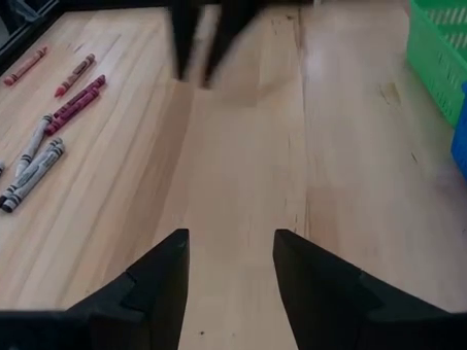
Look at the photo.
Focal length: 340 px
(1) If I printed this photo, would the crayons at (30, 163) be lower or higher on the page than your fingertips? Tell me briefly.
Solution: In the photo, the crayons at (30, 163) appears higher than the fingertips.
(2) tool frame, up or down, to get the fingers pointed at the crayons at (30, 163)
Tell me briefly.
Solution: The gripper should go down.
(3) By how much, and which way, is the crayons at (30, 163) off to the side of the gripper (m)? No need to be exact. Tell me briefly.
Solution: Maybe 0.18 m to the left.
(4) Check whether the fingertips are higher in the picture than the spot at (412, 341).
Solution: Yes.
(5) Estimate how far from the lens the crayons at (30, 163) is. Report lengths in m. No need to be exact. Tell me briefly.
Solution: Looks like 0.31 m.
